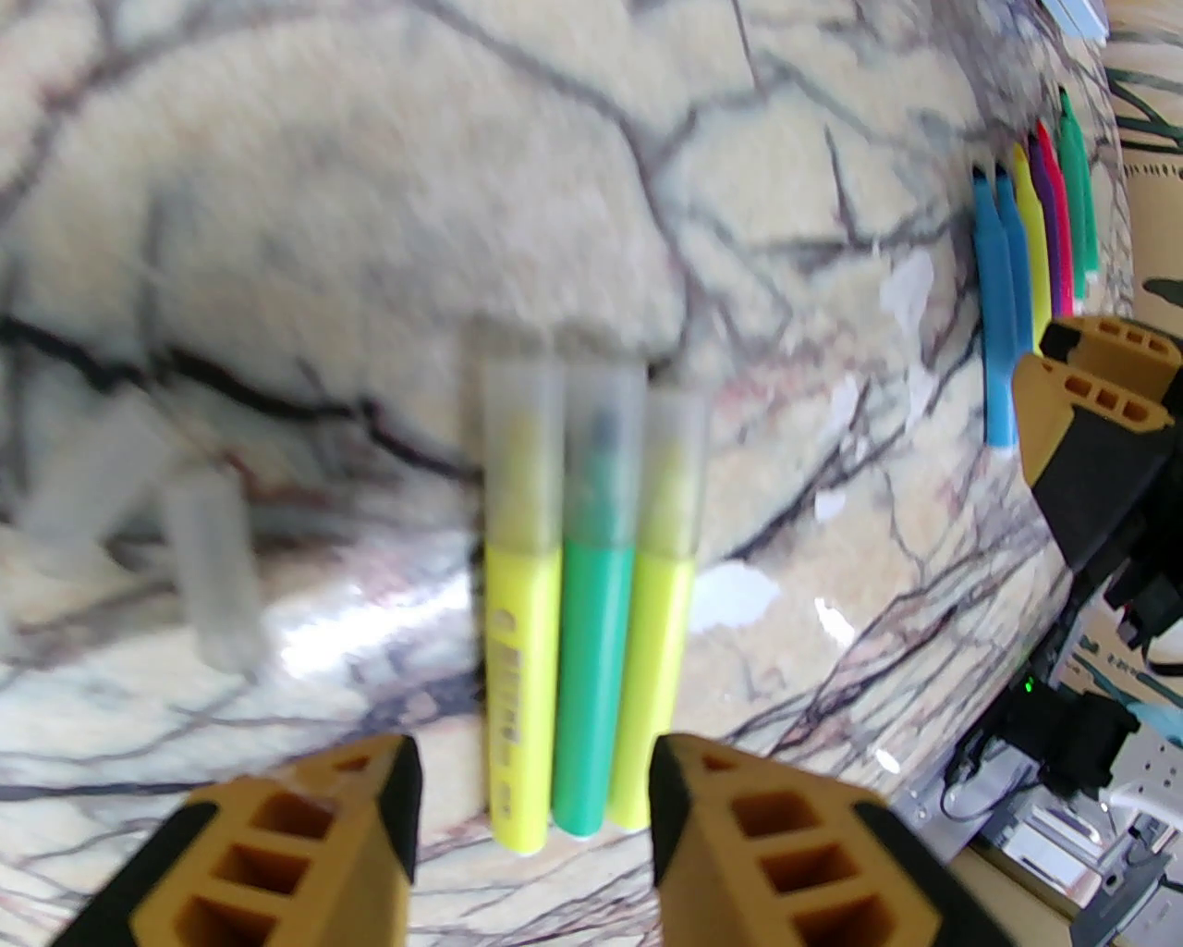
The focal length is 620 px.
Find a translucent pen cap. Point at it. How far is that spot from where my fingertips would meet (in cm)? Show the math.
Where the fingertips would meet: pixel (505, 739), depth ≈ 9.2 cm
Translucent pen cap: pixel (676, 415), depth ≈ 12.5 cm
Ahead = object depth - fingertip depth = 12.5 - 9.2 = 3.3 cm
Right of the fingertips ≈ 3.4 cm
Down from the fingertips ≈ -5.4 cm
Straight-line distance = √(ahead² + right² + down²) = √(3.3² + 3.4² + (-5.4)²) = 7.2 cm
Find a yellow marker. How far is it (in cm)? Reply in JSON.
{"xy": [523, 392], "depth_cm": 11.2}
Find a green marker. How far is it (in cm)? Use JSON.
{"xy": [605, 396], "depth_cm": 11.8}
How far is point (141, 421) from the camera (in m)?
0.09
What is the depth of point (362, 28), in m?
0.09
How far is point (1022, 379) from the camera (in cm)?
14.8
